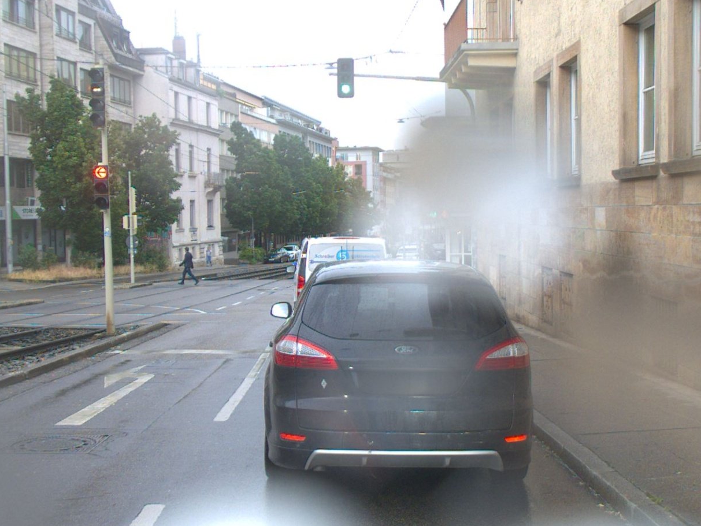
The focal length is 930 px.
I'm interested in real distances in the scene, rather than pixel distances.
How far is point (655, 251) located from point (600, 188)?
234 centimetres

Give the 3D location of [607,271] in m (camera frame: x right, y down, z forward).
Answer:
(3.50, 0.11, 12.67)

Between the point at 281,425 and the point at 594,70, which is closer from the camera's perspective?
the point at 281,425

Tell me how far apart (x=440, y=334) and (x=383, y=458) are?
30.3 inches

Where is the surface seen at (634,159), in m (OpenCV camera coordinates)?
(3.60, -1.26, 11.77)

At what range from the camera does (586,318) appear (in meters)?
13.9

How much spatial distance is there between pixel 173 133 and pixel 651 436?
6143 centimetres

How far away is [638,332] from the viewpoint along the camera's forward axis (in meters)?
11.4

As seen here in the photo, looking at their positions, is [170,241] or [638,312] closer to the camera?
[638,312]

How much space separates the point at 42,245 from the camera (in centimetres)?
6022

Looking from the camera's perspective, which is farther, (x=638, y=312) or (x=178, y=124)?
(x=178, y=124)

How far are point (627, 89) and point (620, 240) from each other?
6.07 feet

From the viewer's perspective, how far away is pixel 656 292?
35.3 feet

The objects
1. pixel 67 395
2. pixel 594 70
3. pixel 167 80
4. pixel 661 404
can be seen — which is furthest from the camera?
pixel 167 80

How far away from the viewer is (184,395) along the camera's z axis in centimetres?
1059

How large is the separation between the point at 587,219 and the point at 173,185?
2113 inches

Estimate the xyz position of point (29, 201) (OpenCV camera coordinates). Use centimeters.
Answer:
(-1969, -359, 5756)

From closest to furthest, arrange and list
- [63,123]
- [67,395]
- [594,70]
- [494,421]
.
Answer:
[494,421] → [67,395] → [594,70] → [63,123]

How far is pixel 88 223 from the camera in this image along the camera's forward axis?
5876 cm

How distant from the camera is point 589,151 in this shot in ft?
44.4

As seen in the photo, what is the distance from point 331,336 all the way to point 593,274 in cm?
850

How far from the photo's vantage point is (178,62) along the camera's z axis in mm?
76418

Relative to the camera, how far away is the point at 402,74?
967 inches
